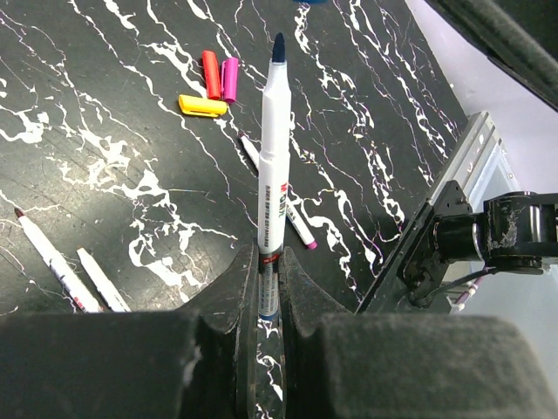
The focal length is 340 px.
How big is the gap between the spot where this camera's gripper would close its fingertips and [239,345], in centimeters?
7.3

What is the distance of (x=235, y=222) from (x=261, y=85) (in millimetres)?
141

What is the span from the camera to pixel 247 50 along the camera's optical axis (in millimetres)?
337

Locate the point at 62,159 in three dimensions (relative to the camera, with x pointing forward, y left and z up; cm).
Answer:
(23.7, 14.7, 3.7)

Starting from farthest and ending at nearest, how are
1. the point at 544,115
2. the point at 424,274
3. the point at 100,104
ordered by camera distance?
the point at 544,115, the point at 424,274, the point at 100,104

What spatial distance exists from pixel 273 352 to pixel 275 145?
253 mm

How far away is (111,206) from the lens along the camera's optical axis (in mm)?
250

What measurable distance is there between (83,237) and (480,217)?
0.426 metres

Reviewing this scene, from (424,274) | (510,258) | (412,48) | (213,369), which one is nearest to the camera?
(213,369)

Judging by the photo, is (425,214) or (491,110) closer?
(425,214)

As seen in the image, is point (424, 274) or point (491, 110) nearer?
point (424, 274)

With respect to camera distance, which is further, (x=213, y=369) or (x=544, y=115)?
(x=544, y=115)

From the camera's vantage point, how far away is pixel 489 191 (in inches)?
22.85

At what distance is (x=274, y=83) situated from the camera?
0.092m

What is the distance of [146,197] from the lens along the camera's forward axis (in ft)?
0.868

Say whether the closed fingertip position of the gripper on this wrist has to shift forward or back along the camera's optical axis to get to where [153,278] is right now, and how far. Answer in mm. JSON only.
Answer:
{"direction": "forward", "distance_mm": 110}

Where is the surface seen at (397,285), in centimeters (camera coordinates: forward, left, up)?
(41.6, -15.2, -8.9)

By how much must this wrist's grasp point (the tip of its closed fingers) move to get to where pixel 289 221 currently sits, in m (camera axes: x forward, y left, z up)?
(0.190, -0.019, 0.010)

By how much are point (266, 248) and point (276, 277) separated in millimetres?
17

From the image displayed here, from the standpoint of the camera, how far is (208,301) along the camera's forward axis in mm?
87

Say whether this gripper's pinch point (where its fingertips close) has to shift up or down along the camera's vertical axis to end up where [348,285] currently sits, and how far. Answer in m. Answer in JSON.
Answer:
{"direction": "down", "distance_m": 0.061}

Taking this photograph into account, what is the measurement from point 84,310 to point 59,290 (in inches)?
0.83

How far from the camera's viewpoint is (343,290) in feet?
1.202

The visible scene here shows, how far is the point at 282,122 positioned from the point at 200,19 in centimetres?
27.1

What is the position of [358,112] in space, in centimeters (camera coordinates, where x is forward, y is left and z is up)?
(41.9, -10.5, 12.2)

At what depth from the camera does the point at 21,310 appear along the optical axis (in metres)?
0.213

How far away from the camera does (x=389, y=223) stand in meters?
0.423
